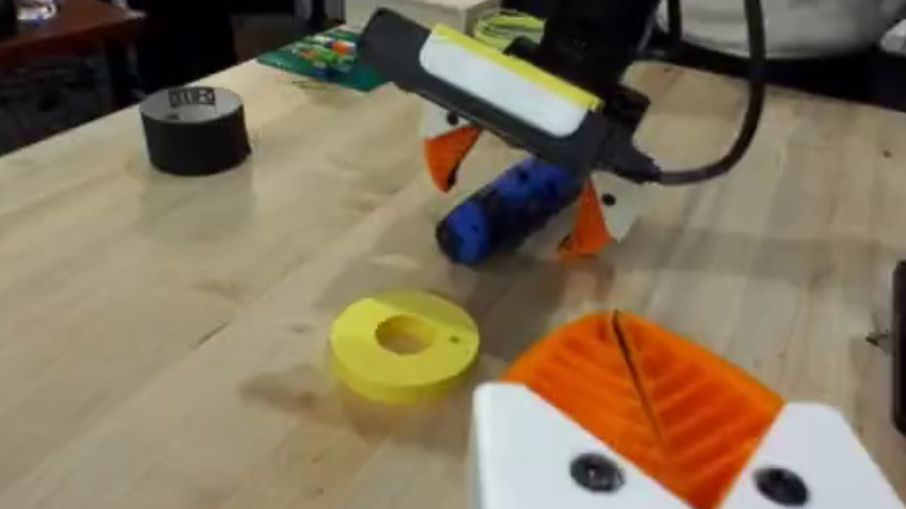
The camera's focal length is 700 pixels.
How about the black tape roll, does it exceed 1 inch across? Answer yes or no.
Answer:
Yes
